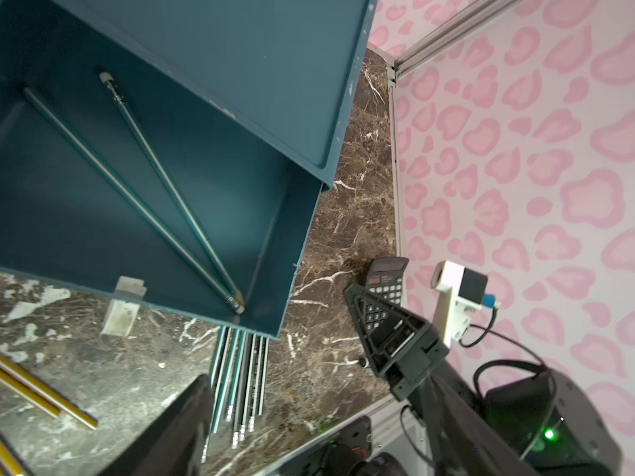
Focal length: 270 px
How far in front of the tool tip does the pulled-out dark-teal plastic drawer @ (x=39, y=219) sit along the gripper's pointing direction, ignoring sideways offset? 0.086 metres forward.
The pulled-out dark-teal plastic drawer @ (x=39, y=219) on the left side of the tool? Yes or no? yes
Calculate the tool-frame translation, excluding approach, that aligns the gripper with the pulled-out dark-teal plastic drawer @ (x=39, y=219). 0.167 metres left; 0.025 metres up.
